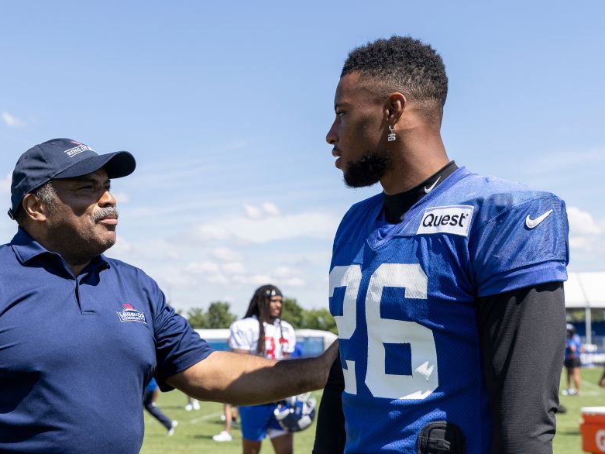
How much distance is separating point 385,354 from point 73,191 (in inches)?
58.9

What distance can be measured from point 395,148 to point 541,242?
58cm

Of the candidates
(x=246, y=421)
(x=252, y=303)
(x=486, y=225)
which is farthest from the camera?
(x=252, y=303)

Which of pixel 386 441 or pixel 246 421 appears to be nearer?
pixel 386 441

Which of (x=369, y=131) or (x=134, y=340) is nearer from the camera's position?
(x=369, y=131)

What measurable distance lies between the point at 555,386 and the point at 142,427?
1.85 meters

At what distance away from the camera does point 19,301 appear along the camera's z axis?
3.24 metres

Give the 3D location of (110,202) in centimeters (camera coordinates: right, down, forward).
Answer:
(-75, -10, 353)

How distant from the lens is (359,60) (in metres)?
2.80

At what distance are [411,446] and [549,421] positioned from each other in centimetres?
37

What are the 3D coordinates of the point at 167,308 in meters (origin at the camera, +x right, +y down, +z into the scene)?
(-0.57, 0.35, 3.84)

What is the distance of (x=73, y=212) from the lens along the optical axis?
136 inches

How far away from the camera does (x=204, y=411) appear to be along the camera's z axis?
72.9 feet

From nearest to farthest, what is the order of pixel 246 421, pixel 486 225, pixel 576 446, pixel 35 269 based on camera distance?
pixel 486 225
pixel 35 269
pixel 246 421
pixel 576 446

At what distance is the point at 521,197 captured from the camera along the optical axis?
2.42 metres

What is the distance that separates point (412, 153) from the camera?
273 centimetres

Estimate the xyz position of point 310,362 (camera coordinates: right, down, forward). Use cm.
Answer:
(3, 53, 354)

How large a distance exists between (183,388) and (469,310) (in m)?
1.69

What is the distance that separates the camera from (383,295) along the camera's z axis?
256 centimetres

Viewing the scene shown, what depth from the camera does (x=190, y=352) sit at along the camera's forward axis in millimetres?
3776

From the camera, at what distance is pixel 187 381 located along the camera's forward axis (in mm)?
3748

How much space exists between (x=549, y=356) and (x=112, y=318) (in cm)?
171

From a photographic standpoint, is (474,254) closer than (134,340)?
Yes
